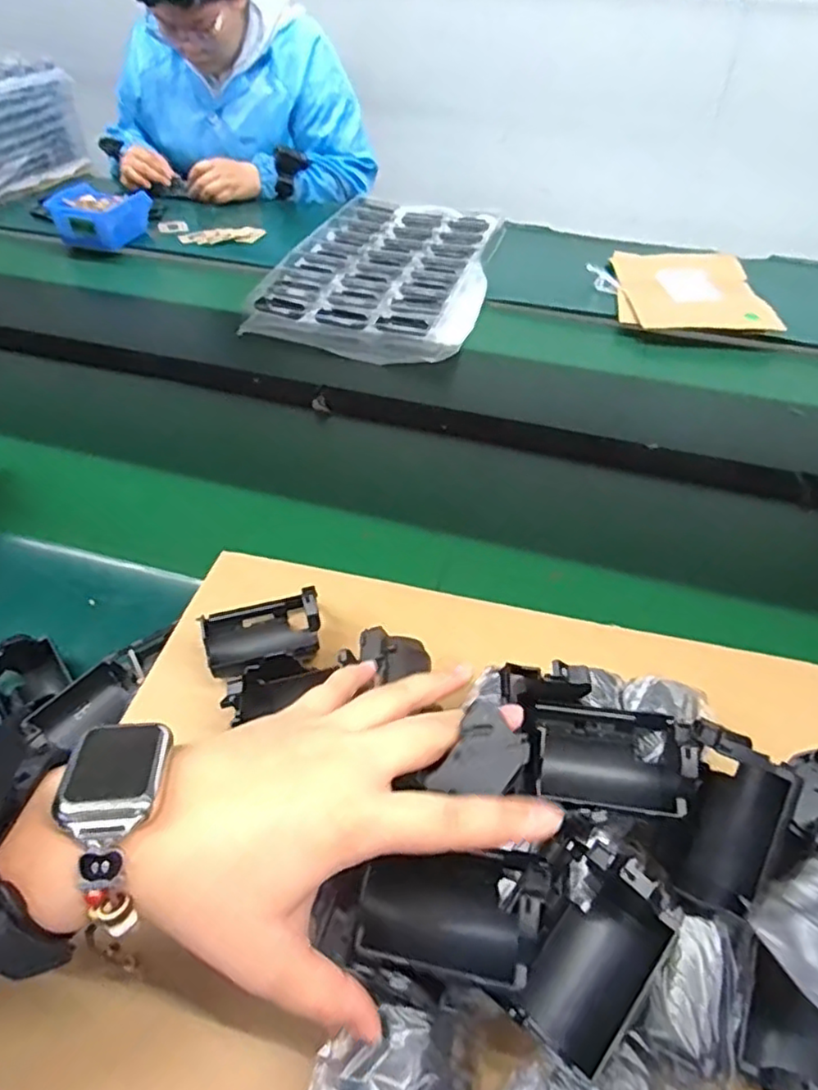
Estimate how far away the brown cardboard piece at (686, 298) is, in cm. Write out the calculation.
Edges: (618, 315), (781, 319)
True span ~ 25.5 cm
Apparent span = sqrt((781 - 618)**2 + (319 - 315)**2) = 163 px
Focal length ~ 640 px
Depth = focal length * true span / apparent span = 640 * 25.5 / 163 = 100.1 cm
